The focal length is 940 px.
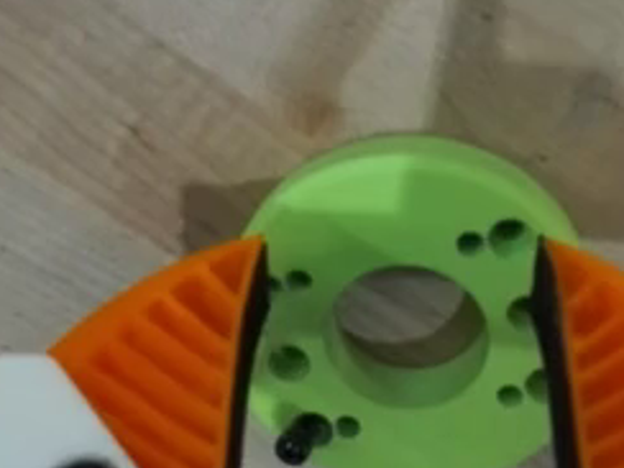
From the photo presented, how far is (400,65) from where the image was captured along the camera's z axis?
21.8 centimetres

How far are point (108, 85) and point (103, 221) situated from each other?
3.5 cm

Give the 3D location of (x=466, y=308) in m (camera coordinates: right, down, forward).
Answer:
(0.039, 0.019, 0.235)

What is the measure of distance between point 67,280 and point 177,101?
0.193ft

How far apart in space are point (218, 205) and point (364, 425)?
2.59 inches

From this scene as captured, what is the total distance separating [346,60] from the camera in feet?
0.719

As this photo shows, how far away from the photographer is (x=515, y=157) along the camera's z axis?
222mm

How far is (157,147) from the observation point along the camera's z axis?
234 mm

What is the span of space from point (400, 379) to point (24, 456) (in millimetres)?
128

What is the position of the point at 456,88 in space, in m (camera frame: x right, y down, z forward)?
(0.034, -0.034, 0.218)

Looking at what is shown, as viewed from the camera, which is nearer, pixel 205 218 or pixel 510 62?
pixel 510 62

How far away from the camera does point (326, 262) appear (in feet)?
0.727

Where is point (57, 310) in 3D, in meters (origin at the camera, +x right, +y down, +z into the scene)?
(-0.067, 0.021, 0.255)

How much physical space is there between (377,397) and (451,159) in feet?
0.211

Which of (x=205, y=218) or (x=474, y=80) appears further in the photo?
(x=205, y=218)

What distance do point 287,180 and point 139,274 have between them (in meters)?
0.052

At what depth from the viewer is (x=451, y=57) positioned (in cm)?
21.5

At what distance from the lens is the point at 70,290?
0.827 ft

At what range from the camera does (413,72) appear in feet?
0.715

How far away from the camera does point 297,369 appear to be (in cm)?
23.3
